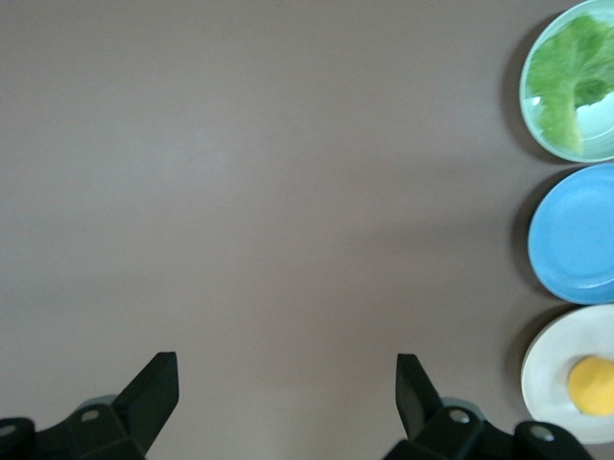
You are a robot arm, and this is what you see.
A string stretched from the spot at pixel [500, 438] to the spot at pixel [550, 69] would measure 53.0 centimetres.
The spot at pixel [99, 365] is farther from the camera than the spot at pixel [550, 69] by 11.2 centimetres.
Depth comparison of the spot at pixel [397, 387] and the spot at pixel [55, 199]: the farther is the spot at pixel [55, 199].
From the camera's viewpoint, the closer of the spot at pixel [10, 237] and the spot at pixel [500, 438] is the spot at pixel [500, 438].
